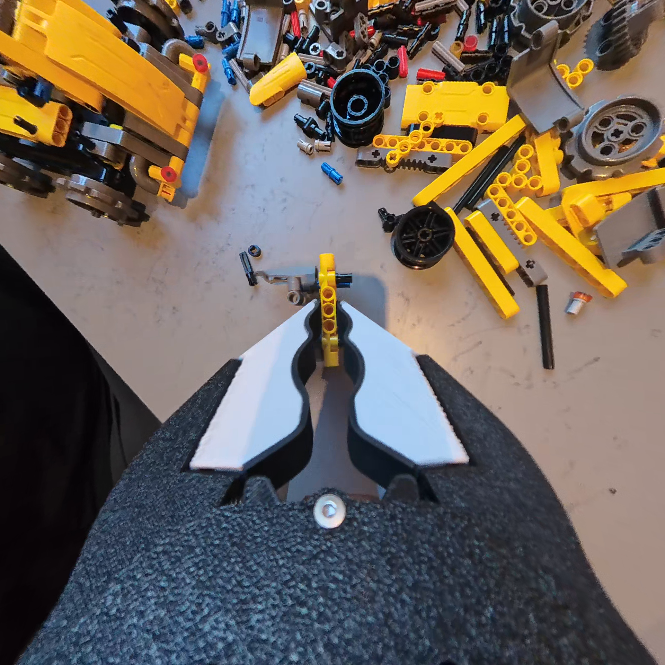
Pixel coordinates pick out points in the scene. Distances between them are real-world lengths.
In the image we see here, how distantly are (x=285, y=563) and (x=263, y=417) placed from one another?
35 mm

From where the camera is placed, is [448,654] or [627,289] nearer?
[448,654]

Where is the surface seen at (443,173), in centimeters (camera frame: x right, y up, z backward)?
(6.3, 9.0, -15.9)

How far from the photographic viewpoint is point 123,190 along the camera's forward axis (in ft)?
0.611

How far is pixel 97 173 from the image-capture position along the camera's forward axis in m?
0.177

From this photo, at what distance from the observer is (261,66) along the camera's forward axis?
0.175 metres

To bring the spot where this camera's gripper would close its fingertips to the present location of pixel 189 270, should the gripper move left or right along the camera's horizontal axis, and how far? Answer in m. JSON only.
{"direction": "left", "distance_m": 0.097}

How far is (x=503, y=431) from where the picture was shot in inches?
2.81

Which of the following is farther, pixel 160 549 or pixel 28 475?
pixel 28 475

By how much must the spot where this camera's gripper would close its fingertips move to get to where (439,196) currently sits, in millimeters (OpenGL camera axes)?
(63, 66, -11)

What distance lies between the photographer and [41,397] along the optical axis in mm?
248

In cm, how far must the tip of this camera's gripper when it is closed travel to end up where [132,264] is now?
15.1

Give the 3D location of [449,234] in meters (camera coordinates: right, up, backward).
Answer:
(0.062, 0.052, -0.148)

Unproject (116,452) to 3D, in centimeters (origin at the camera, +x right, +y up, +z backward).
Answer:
(-22.1, -12.3, -28.6)

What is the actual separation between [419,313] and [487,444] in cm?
10.8

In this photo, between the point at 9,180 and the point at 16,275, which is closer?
the point at 9,180

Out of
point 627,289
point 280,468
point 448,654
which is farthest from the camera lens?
point 627,289

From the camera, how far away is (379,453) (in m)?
0.068

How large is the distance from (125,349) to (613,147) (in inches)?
12.29

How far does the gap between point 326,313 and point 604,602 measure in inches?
4.72

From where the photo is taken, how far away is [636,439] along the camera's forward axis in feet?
0.492

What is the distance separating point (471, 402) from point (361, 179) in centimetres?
15.0

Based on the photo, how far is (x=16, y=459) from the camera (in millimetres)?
227

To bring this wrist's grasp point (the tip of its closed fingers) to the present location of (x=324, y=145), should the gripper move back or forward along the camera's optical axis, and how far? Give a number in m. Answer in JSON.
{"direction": "forward", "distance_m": 0.019}

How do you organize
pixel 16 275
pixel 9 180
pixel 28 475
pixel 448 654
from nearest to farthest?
pixel 448 654
pixel 9 180
pixel 28 475
pixel 16 275

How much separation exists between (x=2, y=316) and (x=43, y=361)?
0.052 metres

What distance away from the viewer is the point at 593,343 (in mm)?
154
